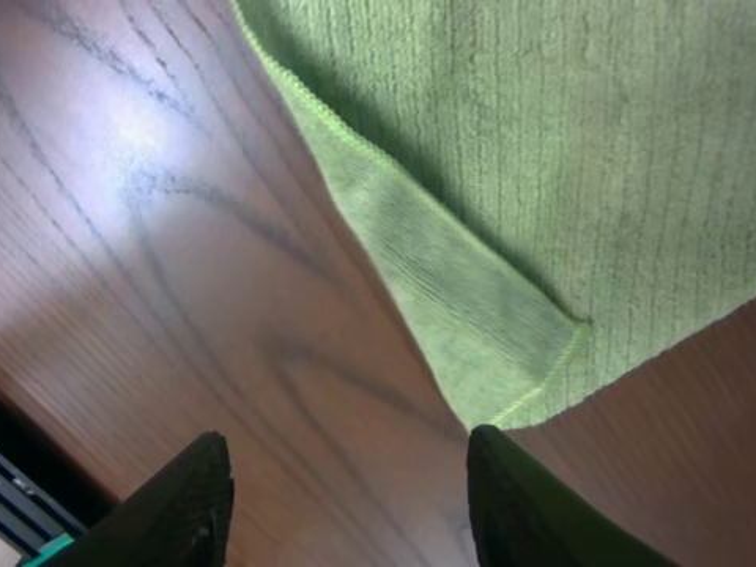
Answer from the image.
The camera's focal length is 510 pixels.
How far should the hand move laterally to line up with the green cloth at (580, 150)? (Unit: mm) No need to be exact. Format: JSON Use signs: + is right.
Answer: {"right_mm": 90}
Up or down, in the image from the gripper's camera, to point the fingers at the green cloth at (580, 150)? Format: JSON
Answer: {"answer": "up"}
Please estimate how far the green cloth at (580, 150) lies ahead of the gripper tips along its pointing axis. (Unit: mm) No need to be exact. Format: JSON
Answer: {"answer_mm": 123}
